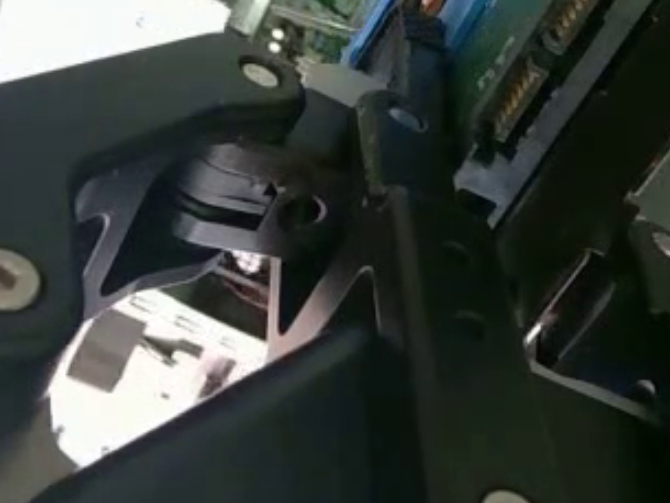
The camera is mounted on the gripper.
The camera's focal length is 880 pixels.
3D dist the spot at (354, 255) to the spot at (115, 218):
26 mm.
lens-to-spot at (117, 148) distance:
88 mm.
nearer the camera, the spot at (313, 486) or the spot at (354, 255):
The spot at (313, 486).
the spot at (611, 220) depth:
122 mm.
